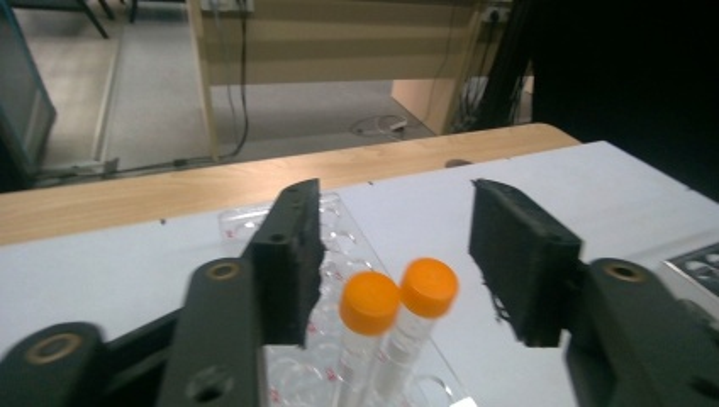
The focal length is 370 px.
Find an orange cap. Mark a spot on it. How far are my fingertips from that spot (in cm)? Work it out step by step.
Where the fingertips would meet: at (392, 224), depth ≈ 11.2 cm
Orange cap: at (370, 294), depth ≈ 12.7 cm
Ahead = object depth - fingertip depth = 12.7 - 11.2 = 1.5 cm
Right of the fingertips ≈ -0.6 cm
Down from the fingertips ≈ 2.5 cm
Distance = √(ahead² + right² + down²) = √(1.5² + (-0.6)² + 2.5²) = 3.0 cm
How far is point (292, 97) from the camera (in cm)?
218.5
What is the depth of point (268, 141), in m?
1.737
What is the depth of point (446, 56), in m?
1.638
